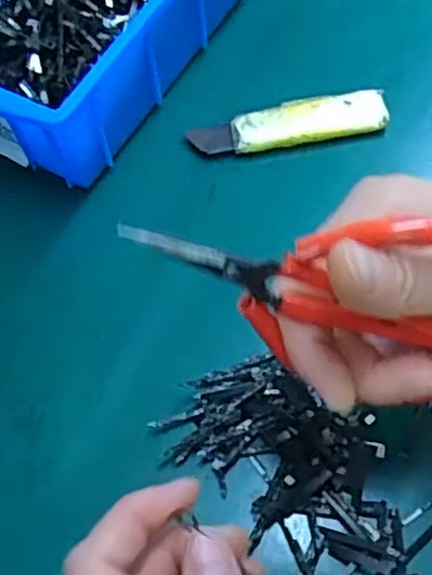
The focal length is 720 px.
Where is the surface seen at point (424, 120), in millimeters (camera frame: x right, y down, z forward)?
(114, -91, 391)

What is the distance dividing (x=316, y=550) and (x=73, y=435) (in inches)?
4.70

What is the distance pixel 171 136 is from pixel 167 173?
0.022 meters

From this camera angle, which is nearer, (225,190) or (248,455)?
(248,455)

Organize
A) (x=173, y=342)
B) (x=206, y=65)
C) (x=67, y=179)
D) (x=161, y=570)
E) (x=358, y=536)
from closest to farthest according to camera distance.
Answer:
(x=161, y=570), (x=358, y=536), (x=173, y=342), (x=67, y=179), (x=206, y=65)

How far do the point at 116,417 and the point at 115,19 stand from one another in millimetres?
203

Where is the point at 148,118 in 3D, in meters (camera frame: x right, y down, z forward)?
(-0.037, -0.093, 0.400)

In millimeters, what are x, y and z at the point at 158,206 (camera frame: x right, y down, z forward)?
(-30, -42, 381)

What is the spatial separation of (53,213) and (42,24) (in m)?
0.097

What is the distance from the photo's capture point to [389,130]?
15.20 inches

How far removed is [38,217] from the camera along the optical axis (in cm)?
37.7

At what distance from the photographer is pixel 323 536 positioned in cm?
29.0

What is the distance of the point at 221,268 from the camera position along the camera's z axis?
222 mm

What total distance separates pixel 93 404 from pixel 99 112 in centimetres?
13.9

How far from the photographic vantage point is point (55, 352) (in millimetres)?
346

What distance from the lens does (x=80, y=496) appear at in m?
0.315

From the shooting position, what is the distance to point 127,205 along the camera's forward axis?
37.8 centimetres

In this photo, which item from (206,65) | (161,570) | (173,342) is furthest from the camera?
(206,65)

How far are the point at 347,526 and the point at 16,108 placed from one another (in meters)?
0.230

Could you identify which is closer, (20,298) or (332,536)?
(332,536)

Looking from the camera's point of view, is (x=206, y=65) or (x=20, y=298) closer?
(x=20, y=298)

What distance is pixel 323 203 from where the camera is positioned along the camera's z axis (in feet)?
1.259

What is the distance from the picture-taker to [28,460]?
0.324 meters
